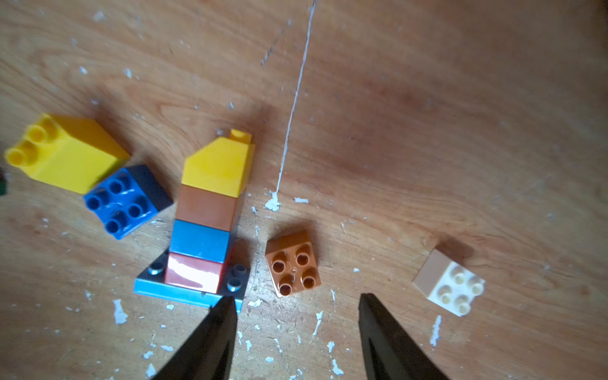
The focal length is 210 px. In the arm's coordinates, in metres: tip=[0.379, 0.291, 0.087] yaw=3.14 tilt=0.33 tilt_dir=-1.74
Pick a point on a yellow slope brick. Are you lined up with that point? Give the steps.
Yellow slope brick: pixel (66, 150)
Spot straight below the gripper: (294, 256)
Offset right in the image ≈ -0.128 m
Offset up in the image ≈ 0.065 m
Image right, in the arm's axes = (cos(yaw), sin(yaw)) = (cos(3.14), sin(3.14)) = (-1.000, 0.002)
Image up, in the arm's axes = (-sin(yaw), cos(yaw)) = (-0.002, -1.000)
Move = offset right × image right + offset up × image up = -0.128 × (-1.000, 0.002) + 0.065 × (-0.002, -1.000) = (0.128, -0.065) m
Goal = tip + move = (0.379, 0.291) + (0.128, -0.065) = (0.507, 0.226) m
Distance to move = √(0.128² + (-0.065)²) = 0.144 m
Lined up (within 0.02 m)? 0.144 ≥ 0.02, so no
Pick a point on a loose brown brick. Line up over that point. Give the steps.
Loose brown brick: pixel (293, 263)
Spot straight below the gripper: (294, 256)
Offset right in the image ≈ -0.001 m
Offset up in the image ≈ -0.005 m
Image right, in the arm's axes = (cos(yaw), sin(yaw)) = (cos(3.14), sin(3.14)) = (-1.000, 0.002)
Image up, in the arm's axes = (-sin(yaw), cos(yaw)) = (-0.002, -1.000)
Move = offset right × image right + offset up × image up = -0.001 × (-1.000, 0.002) + (-0.005) × (-0.002, -1.000) = (0.001, 0.005) m
Goal = tip + move = (0.379, 0.291) + (0.001, 0.005) = (0.380, 0.296) m
Distance to move = √(0.001² + 0.005²) = 0.005 m
Already lined up (within 0.02 m)? 0.005 < 0.02, so yes
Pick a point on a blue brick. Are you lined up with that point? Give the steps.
Blue brick: pixel (127, 200)
Spot straight below the gripper: (294, 256)
Offset right in the image ≈ -0.104 m
Offset up in the image ≈ 0.036 m
Image right, in the arm's axes = (cos(yaw), sin(yaw)) = (cos(3.14), sin(3.14)) = (-1.000, 0.002)
Image up, in the arm's axes = (-sin(yaw), cos(yaw)) = (-0.002, -1.000)
Move = offset right × image right + offset up × image up = -0.104 × (-1.000, 0.002) + 0.036 × (-0.002, -1.000) = (0.104, -0.036) m
Goal = tip + move = (0.379, 0.291) + (0.104, -0.036) = (0.483, 0.255) m
Distance to move = √(0.104² + (-0.036)²) = 0.110 m
Lined up (within 0.02 m)? 0.110 ≥ 0.02, so no
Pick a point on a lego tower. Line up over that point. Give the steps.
Lego tower: pixel (205, 216)
Spot straight below the gripper: (294, 256)
Offset right in the image ≈ -0.052 m
Offset up in the image ≈ 0.030 m
Image right, in the arm's axes = (cos(yaw), sin(yaw)) = (cos(3.14), sin(3.14)) = (-1.000, 0.002)
Image up, in the arm's axes = (-sin(yaw), cos(yaw)) = (-0.002, -1.000)
Move = offset right × image right + offset up × image up = -0.052 × (-1.000, 0.002) + 0.030 × (-0.002, -1.000) = (0.052, -0.030) m
Goal = tip + move = (0.379, 0.291) + (0.052, -0.030) = (0.431, 0.261) m
Distance to move = √(0.052² + (-0.030)²) = 0.060 m
Already lined up (within 0.02 m)? 0.060 ≥ 0.02, so no
